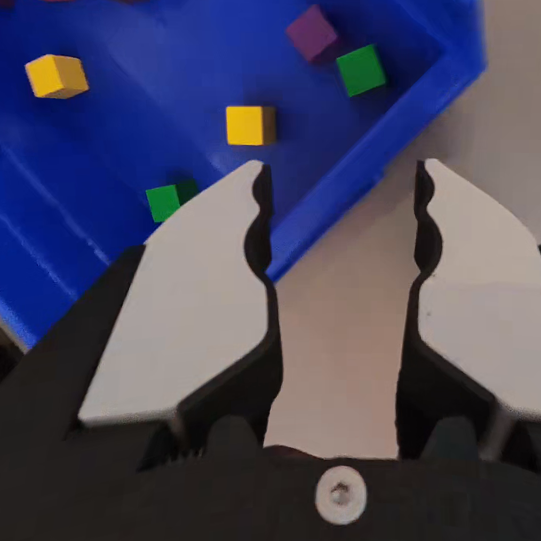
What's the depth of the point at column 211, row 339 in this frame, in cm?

7.7 cm.

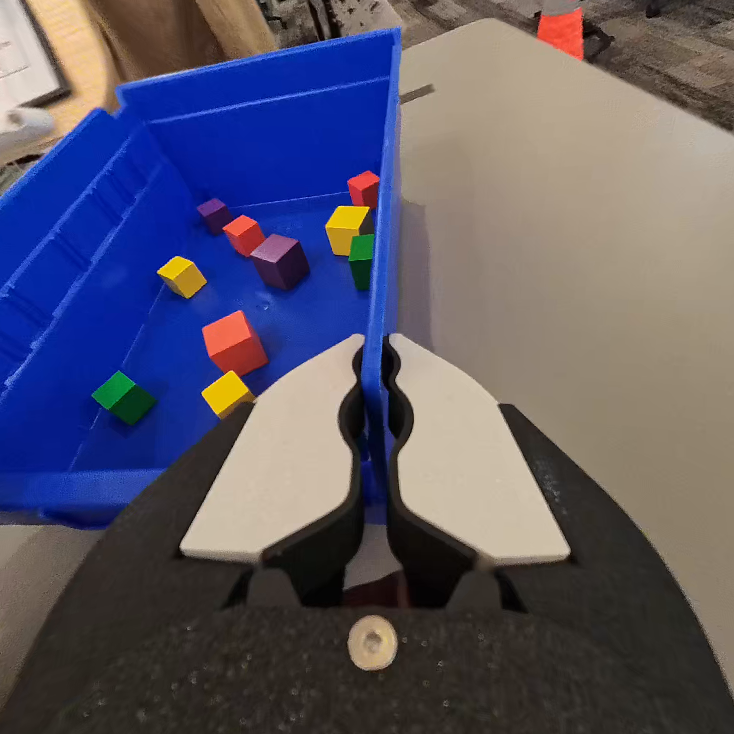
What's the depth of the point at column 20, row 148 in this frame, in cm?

33.6 cm.

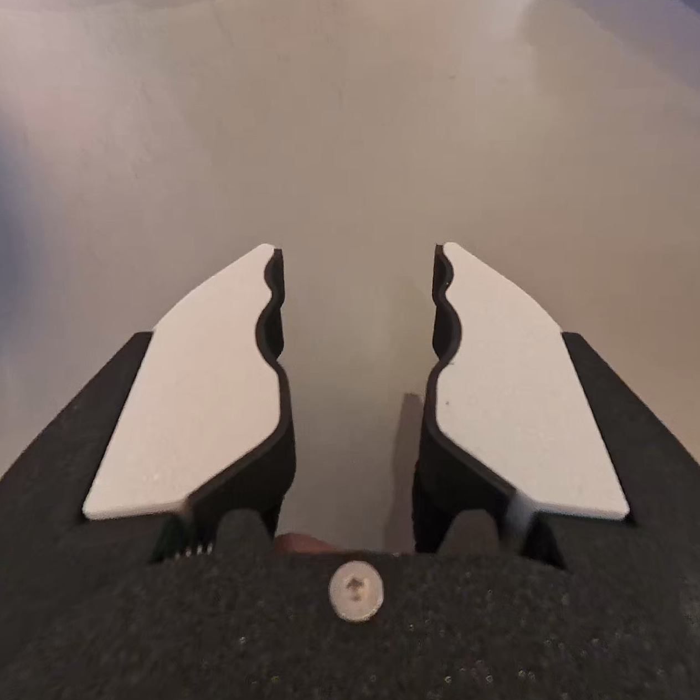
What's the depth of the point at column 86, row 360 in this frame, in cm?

18.4 cm.

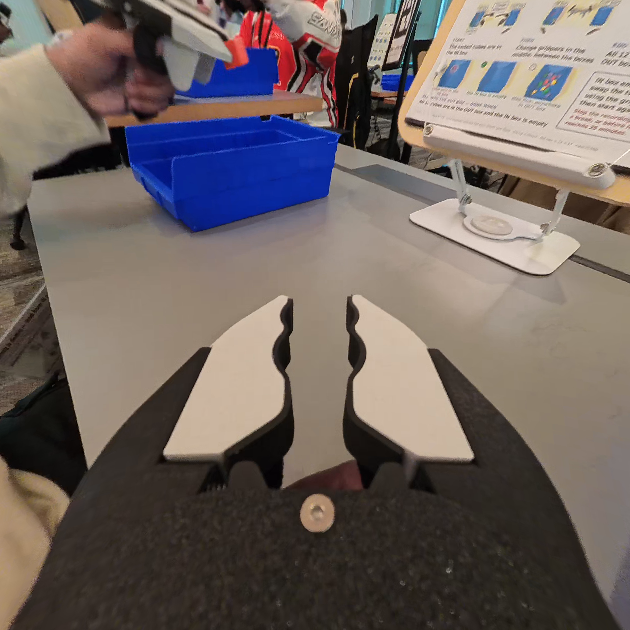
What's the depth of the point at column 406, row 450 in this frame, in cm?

6.2 cm.

